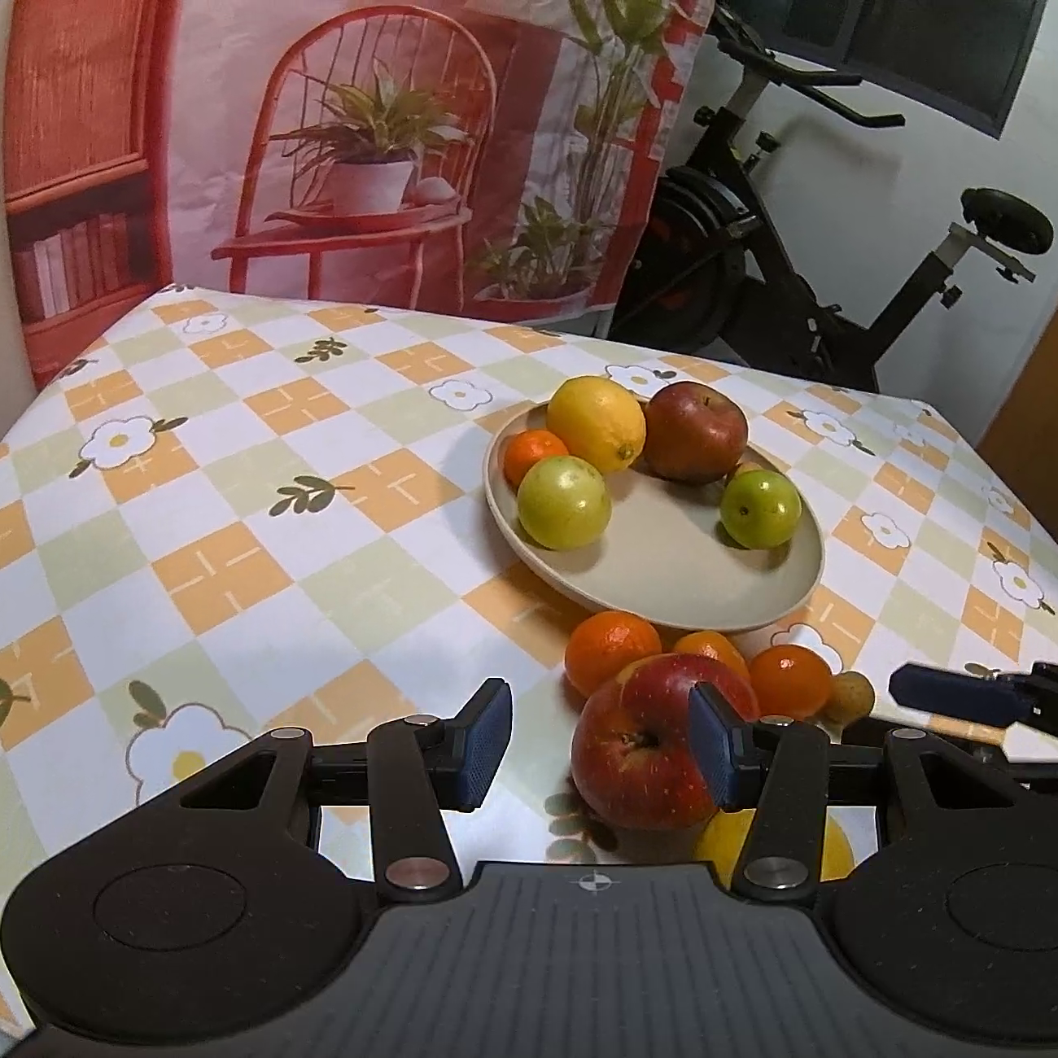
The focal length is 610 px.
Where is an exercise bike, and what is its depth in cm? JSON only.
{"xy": [692, 291], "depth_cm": 135.6}
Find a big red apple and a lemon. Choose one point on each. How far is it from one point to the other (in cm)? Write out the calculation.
Big red apple: pixel (633, 766), depth ≈ 18.9 cm
Lemon: pixel (597, 417), depth ≈ 33.2 cm
Offset in the image plane ≈ 14.4 cm
Depth offset = 33.2 − 18.9 = 14.3 cm
Total distance = √(offset in the image plane² + depth offset²) = √(14.4² + 14.3²) = 20.3 cm
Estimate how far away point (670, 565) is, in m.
0.324
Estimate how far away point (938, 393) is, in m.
1.340
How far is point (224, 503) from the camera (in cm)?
28.0
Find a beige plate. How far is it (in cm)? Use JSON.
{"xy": [665, 563], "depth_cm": 32.4}
